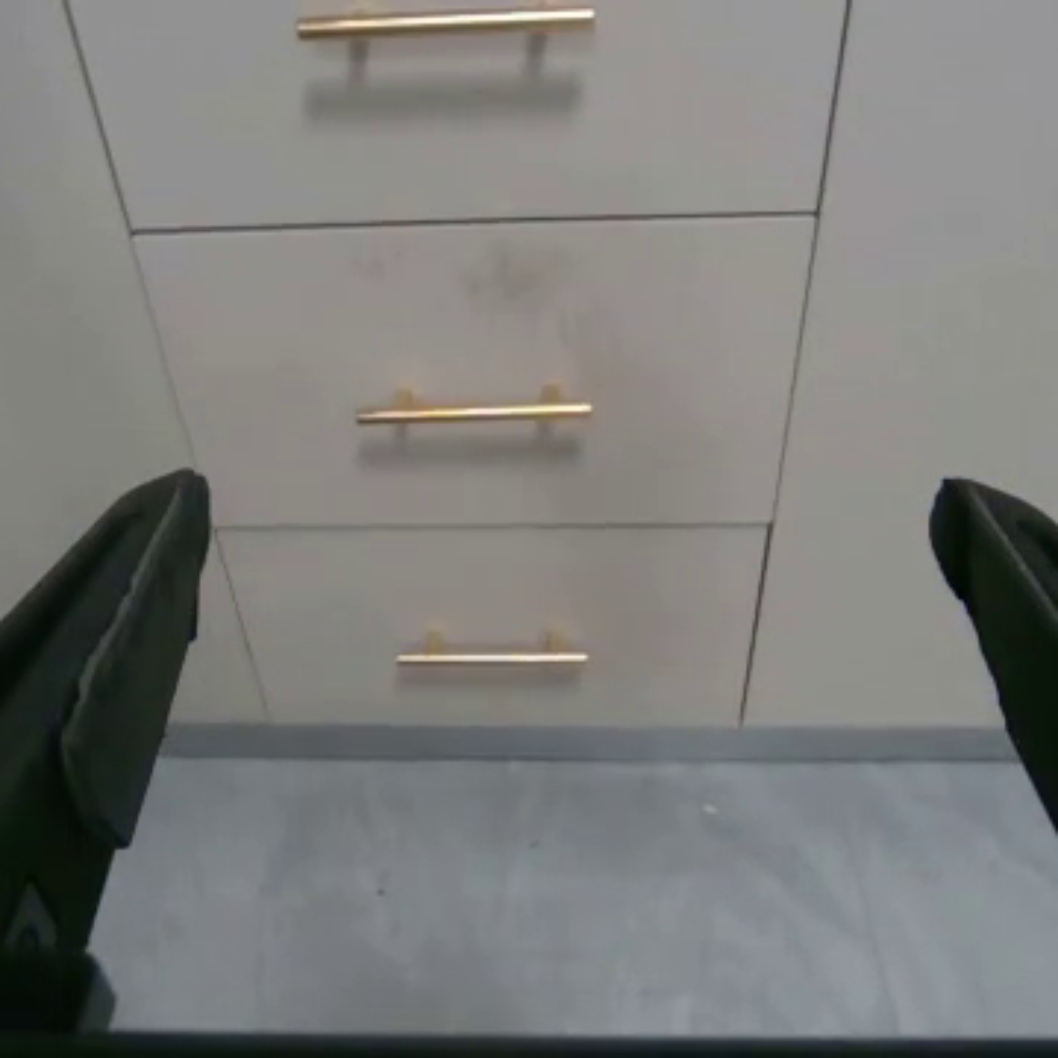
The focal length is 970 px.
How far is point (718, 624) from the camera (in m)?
0.768
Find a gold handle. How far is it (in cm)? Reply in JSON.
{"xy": [404, 412], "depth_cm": 63.0}
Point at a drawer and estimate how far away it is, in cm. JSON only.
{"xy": [650, 116], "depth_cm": 51.8}
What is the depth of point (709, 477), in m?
0.670
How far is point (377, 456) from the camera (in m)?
0.667
